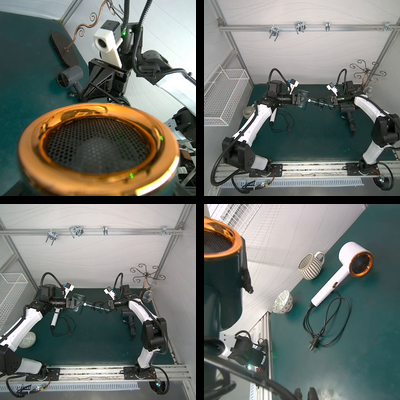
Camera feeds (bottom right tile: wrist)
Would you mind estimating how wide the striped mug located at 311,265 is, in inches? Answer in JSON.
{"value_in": 5.4}
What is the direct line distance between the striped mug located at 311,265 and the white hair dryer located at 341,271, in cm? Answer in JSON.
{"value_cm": 18.0}
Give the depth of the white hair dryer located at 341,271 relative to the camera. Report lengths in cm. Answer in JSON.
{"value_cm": 46.7}
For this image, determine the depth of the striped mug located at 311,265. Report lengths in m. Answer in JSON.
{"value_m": 0.603}
